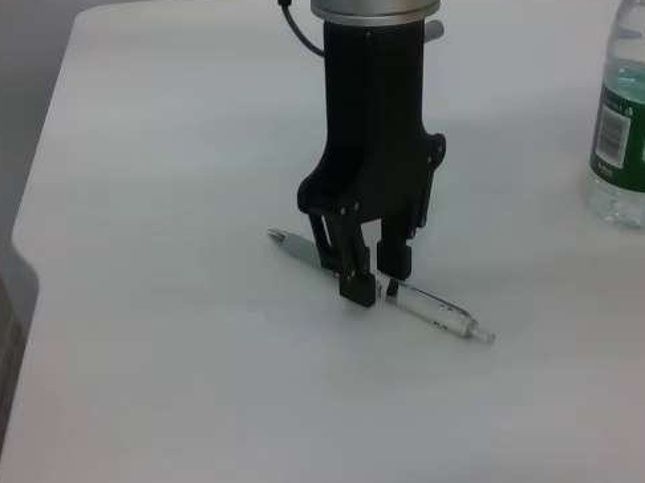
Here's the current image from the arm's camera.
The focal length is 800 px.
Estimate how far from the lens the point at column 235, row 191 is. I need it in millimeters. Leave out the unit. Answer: 520
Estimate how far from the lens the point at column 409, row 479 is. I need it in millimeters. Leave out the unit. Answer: 339
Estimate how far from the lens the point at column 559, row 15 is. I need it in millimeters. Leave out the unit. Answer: 724
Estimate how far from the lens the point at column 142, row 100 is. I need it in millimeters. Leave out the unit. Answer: 633
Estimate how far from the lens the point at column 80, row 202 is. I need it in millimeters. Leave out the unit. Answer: 520
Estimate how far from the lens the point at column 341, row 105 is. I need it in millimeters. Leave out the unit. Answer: 351
